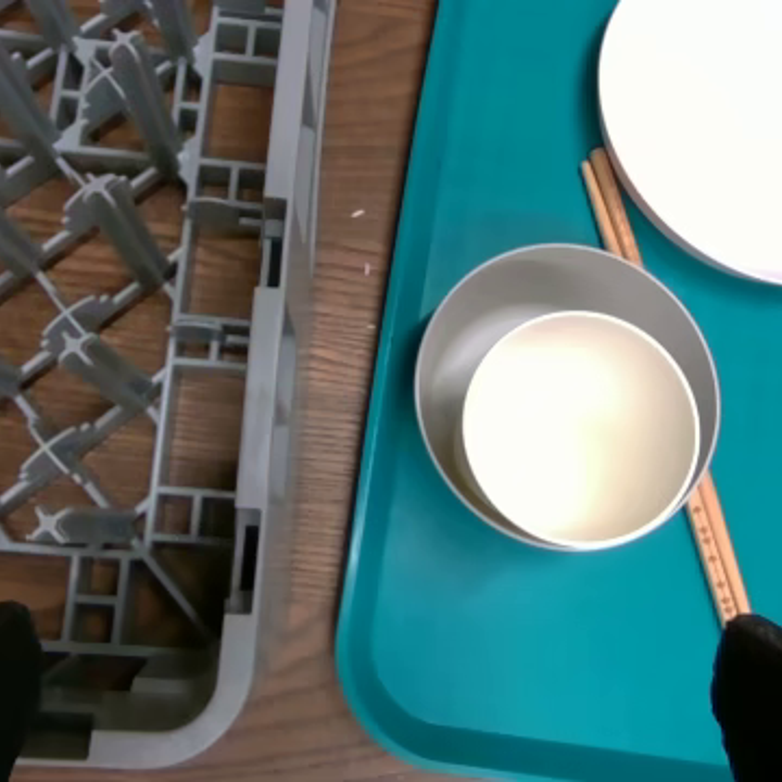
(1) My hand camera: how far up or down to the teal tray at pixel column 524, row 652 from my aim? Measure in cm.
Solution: 15.6 centimetres down.
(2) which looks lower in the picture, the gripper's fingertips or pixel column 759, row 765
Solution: Pixel column 759, row 765.
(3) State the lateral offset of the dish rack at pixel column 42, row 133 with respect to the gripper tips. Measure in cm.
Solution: 13.7 centimetres to the left.
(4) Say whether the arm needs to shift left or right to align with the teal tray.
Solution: Right.
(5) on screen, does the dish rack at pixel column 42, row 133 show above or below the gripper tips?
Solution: Above.
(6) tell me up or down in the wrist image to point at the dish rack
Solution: Up.
